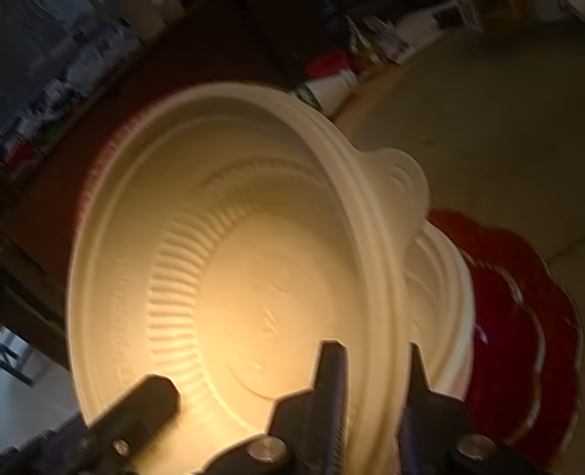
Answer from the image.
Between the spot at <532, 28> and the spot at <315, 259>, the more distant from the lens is the spot at <532, 28>.
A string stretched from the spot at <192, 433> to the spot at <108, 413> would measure 38 mm.
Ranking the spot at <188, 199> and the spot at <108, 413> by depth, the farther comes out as the spot at <188, 199>.
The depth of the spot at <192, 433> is 173 mm.
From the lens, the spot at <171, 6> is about 1158 mm away.
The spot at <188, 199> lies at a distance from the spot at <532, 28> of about 479 mm.
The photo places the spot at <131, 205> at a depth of 178 mm.
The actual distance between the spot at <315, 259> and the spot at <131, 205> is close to 78 mm.
